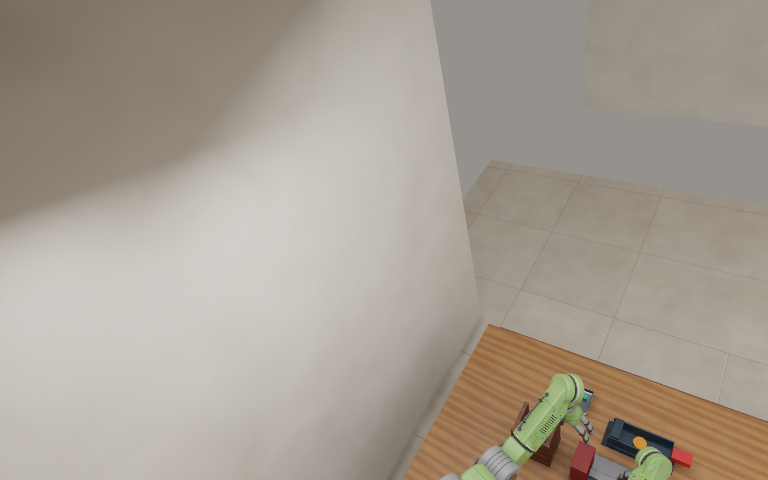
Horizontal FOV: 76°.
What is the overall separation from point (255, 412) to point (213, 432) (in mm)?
166

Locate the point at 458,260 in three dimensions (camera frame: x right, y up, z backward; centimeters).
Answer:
(41.5, -11.4, -273.7)

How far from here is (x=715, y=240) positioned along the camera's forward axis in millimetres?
3271

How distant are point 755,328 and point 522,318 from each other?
1273 millimetres

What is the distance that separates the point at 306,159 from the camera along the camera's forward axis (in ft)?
5.082

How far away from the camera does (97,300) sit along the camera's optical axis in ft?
3.630

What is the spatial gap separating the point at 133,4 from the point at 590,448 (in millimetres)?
1863

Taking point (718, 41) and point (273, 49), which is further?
point (718, 41)

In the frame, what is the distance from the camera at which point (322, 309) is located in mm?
1809

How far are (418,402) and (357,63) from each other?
1.893m

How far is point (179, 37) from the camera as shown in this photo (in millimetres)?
1115

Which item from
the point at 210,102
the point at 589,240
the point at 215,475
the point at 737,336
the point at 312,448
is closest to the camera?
the point at 210,102

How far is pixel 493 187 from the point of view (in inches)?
164.15

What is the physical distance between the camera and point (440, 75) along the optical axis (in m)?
2.096

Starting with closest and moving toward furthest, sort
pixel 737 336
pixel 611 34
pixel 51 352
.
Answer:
pixel 51 352
pixel 737 336
pixel 611 34

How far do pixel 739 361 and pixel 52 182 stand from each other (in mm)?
3201

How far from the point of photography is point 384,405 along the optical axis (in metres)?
2.418

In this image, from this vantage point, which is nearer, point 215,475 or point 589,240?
point 215,475

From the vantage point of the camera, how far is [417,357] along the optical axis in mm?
2601

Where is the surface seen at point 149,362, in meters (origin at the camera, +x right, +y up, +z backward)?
(-0.599, -0.313, -1.257)

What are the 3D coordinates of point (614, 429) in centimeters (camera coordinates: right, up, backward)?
(84.0, -69.1, -179.3)

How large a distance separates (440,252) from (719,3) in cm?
294.0

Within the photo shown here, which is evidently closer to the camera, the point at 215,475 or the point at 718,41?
the point at 215,475
